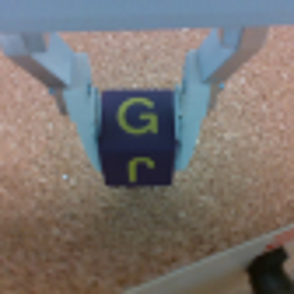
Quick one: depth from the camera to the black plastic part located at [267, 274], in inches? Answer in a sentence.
It's 10.6 in away.

